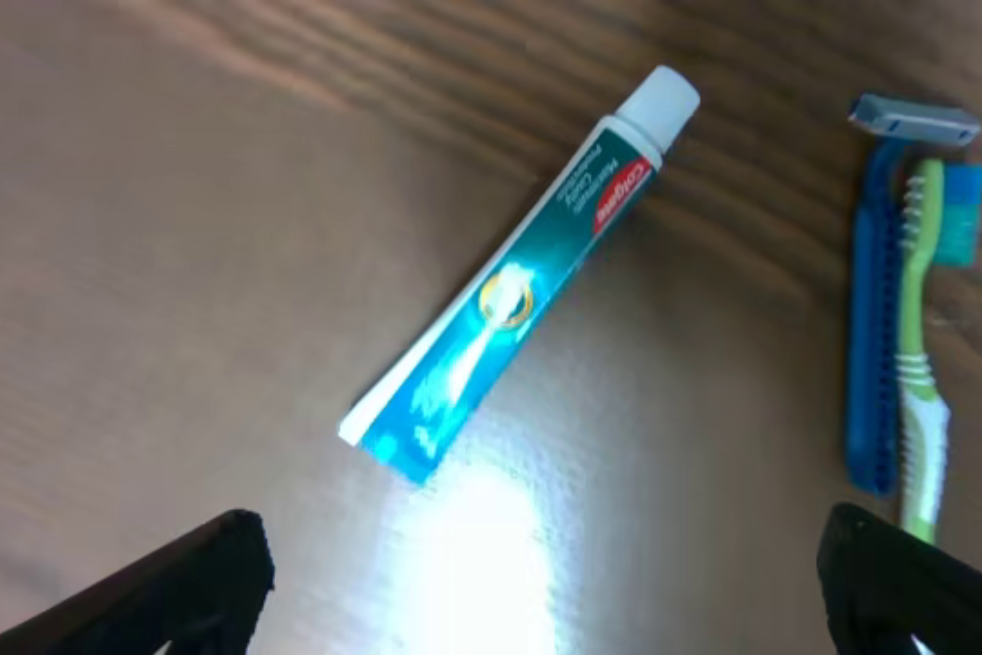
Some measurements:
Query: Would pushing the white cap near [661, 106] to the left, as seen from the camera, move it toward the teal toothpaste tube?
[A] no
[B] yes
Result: B
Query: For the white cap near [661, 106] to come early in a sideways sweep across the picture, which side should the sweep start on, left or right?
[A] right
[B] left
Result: A
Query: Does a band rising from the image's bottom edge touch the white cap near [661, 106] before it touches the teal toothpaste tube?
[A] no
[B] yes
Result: A
